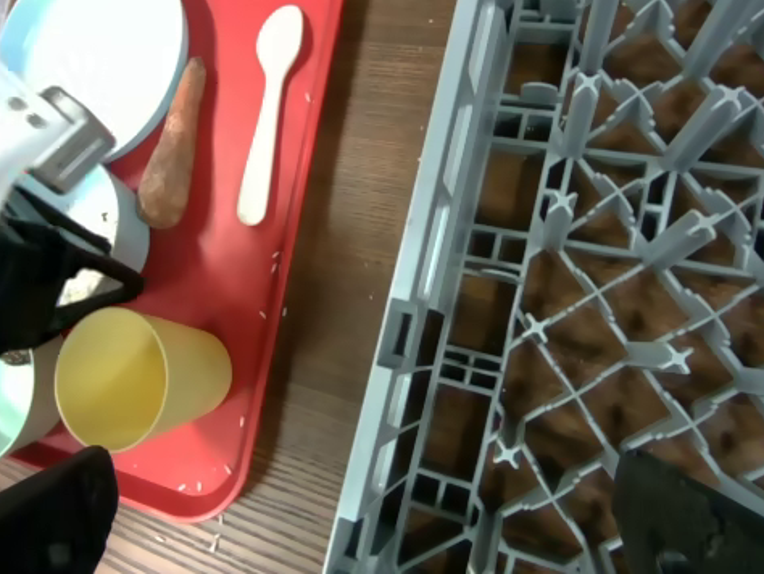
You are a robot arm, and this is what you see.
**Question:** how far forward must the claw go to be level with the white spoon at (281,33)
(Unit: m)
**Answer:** Around 0.331 m forward.

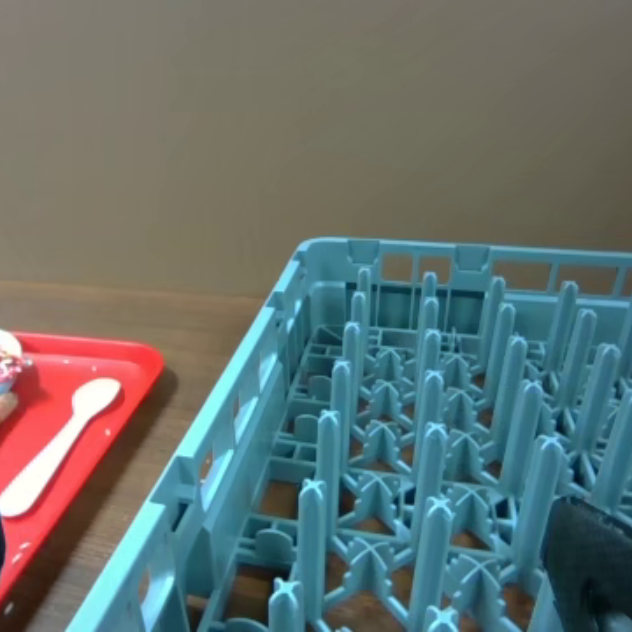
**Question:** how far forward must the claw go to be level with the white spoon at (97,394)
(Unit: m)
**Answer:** Around 0.322 m forward.

